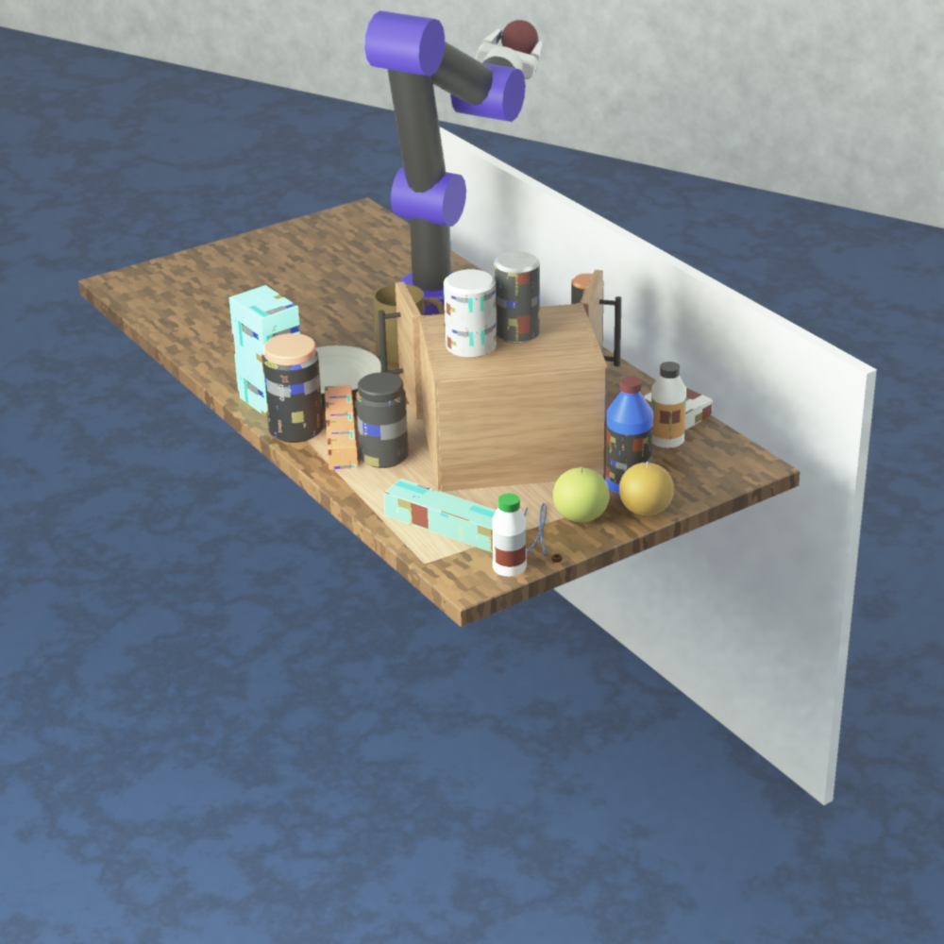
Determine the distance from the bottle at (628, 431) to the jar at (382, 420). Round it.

~37 centimetres.

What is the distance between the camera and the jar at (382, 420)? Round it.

~289 centimetres.

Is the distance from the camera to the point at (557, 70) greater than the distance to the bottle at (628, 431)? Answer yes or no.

Yes.

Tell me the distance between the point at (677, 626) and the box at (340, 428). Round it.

~88 centimetres.

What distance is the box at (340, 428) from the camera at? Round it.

~297 centimetres.

